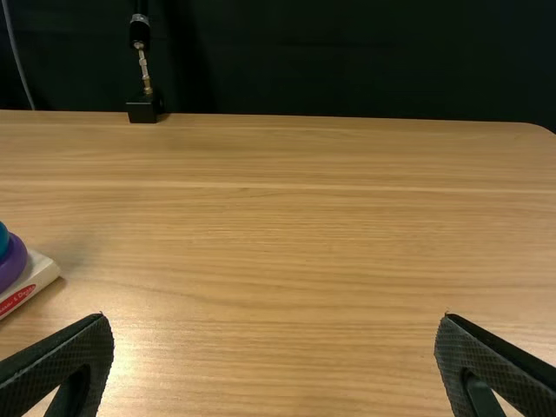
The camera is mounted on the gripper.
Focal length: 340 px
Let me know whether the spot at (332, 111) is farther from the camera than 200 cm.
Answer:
nope
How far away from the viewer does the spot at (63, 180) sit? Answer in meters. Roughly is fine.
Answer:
0.42 m
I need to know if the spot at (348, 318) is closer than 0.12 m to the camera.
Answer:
nope
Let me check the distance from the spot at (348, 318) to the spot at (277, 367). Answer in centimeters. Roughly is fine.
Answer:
7 cm
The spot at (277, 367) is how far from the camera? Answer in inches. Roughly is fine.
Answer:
9 in
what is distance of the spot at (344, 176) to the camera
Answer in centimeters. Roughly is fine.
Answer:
44 cm
